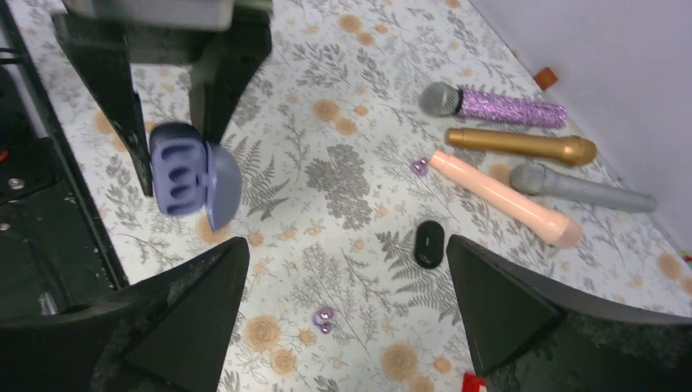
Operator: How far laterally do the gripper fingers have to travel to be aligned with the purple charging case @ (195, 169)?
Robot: left by 8.6 centimeters
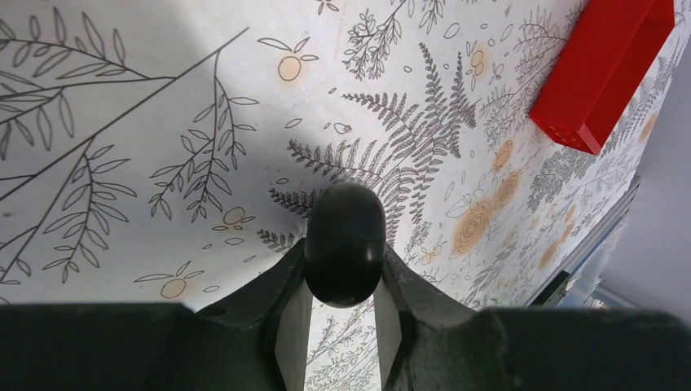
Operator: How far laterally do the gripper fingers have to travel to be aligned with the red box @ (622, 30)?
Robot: right by 16.3 centimeters
